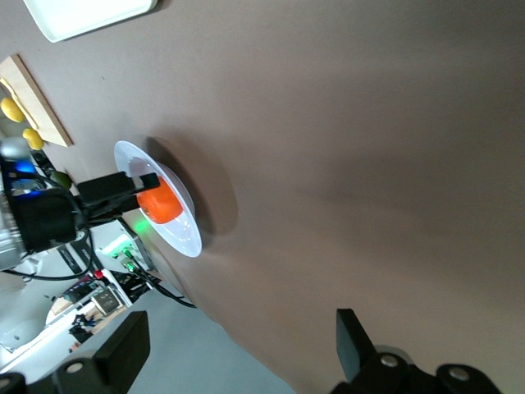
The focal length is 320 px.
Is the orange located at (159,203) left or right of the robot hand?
Left.
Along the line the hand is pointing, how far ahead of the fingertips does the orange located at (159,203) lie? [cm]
Approximately 31 centimeters.
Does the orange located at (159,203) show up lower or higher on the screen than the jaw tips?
Higher.
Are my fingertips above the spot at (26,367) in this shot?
Yes.
